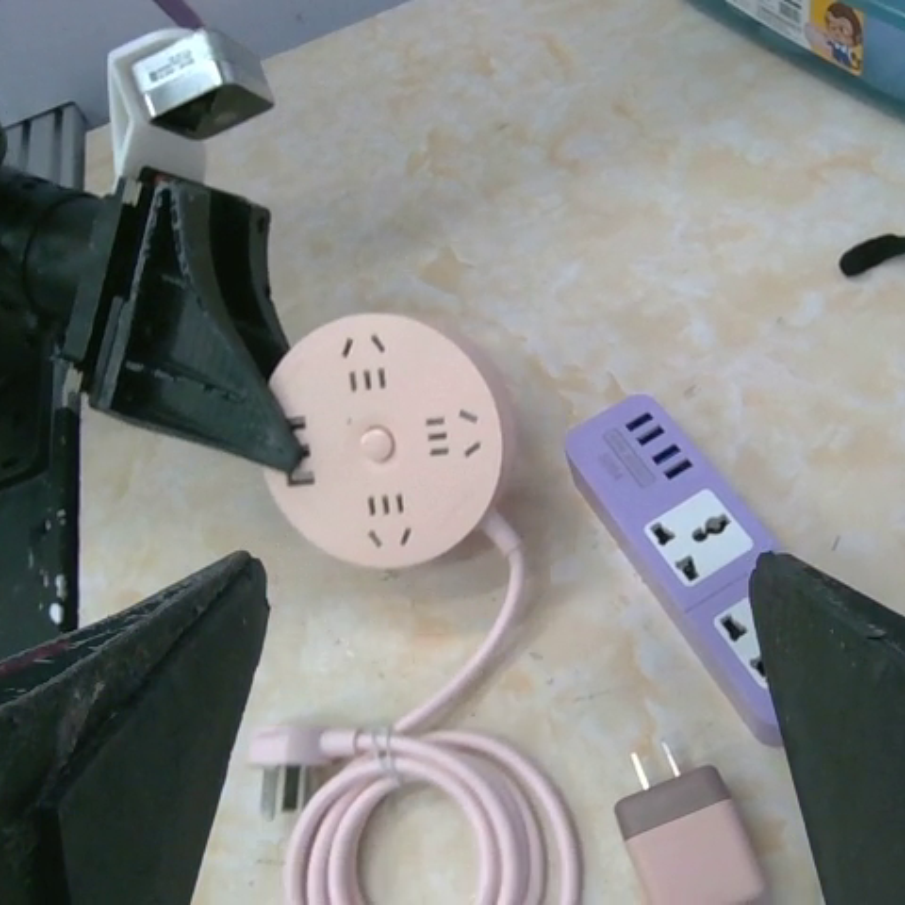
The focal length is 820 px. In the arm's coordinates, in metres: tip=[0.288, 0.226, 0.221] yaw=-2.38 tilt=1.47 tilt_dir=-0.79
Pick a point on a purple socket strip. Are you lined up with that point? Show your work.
Purple socket strip: pixel (687, 532)
Spot straight below the gripper: (618, 803)
Gap right in the picture ≈ 0.039 m
Gap up in the picture ≈ 0.099 m
Picture right, in the arm's axes = (cos(yaw), sin(yaw)) = (cos(-2.38), sin(-2.38)) = (-0.724, -0.690)
Picture up, in the arm's axes = (-sin(yaw), cos(yaw)) = (0.690, -0.724)
Move = gap right * picture right + gap up * picture up = 0.039 * (-0.724, -0.690) + 0.099 * (0.690, -0.724) = (0.040, -0.099) m
New position = tip + move = (0.288, 0.226) + (0.040, -0.099) = (0.328, 0.127) m
Length of the move = sqrt(0.040^2 + (-0.099)^2) = 0.107 m
Lined up (within 0.02 m)? 0.107 >= 0.02, so no
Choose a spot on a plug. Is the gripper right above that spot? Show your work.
Plug: pixel (687, 839)
Spot straight below the gripper: (618, 803)
Gap right in the picture ≈ 0.026 m
Gap up in the picture ≈ -0.018 m
Picture right, in the arm's axes = (cos(yaw), sin(yaw)) = (cos(-2.38), sin(-2.38)) = (-0.724, -0.690)
Picture up, in the arm's axes = (-sin(yaw), cos(yaw)) = (0.690, -0.724)
Move = gap right * picture right + gap up * picture up = 0.026 * (-0.724, -0.690) + (-0.018) * (0.690, -0.724) = (-0.031, -0.005) m
New position = tip + move = (0.288, 0.226) + (-0.031, -0.005) = (0.257, 0.221) m
Length of the move = sqrt((-0.031)^2 + (-0.005)^2) = 0.031 m
Lined up (within 0.02 m)? 0.031 >= 0.02, so no
